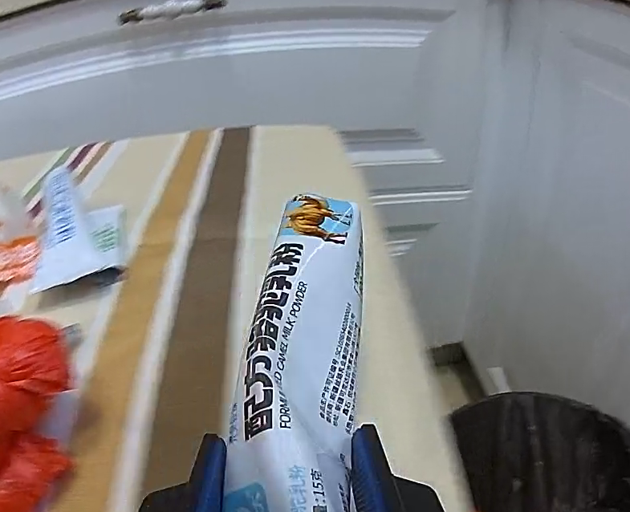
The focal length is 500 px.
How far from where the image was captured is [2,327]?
13.9cm

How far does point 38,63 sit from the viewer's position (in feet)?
1.634

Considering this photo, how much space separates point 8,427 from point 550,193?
0.599 m

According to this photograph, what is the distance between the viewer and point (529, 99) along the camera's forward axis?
576mm

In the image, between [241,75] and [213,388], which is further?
[241,75]

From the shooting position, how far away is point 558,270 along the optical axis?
22.03 inches

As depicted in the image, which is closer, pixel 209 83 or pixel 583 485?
pixel 583 485

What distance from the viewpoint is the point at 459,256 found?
772 millimetres

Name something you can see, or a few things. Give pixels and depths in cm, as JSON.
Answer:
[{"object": "long camel milk powder sachet", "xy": [304, 365], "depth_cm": 11.8}, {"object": "black bin", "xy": [561, 476], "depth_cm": 43.1}]

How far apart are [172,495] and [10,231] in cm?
24.3

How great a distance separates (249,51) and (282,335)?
510 mm

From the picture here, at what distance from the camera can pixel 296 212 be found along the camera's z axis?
15.4 cm

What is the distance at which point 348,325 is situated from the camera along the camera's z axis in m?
0.135

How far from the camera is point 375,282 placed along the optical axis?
9.64 inches

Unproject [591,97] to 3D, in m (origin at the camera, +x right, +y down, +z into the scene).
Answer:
(0.296, -0.179, 0.452)

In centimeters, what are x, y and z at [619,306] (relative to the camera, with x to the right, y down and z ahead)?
(31.9, 4.1, 44.4)

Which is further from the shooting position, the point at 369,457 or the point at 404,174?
the point at 404,174

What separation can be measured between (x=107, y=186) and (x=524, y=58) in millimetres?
519
